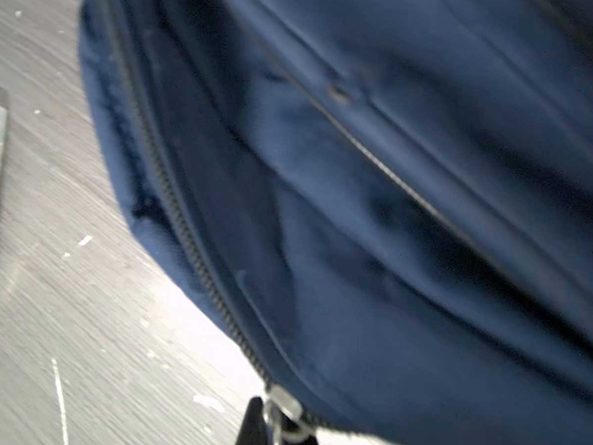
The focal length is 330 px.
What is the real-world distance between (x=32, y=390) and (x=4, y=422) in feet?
0.12

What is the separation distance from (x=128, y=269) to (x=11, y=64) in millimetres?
146

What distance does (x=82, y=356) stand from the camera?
0.20 metres

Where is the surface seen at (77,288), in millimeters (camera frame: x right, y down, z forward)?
(-132, 37, 193)

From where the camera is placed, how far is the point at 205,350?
17.4 centimetres

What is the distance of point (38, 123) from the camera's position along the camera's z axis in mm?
195

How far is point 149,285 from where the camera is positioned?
0.18 m

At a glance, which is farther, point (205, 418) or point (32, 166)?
point (32, 166)

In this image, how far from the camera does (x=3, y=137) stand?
20.2 cm

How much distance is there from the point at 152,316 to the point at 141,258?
31 millimetres

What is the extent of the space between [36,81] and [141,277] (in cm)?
13.2

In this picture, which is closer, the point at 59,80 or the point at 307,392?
the point at 307,392

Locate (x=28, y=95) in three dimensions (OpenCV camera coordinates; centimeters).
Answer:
(-16.6, -7.4, 19.6)

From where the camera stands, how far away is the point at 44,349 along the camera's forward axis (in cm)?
20.2

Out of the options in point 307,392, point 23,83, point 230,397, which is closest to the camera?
point 307,392

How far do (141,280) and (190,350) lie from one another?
1.81 inches

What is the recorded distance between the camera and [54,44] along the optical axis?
19.0 centimetres

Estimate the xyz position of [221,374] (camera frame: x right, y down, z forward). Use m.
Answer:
(-0.040, 0.075, 0.173)

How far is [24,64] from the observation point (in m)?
0.20

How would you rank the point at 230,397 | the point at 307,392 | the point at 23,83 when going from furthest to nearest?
the point at 23,83
the point at 230,397
the point at 307,392

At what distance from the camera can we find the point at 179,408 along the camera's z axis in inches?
7.08
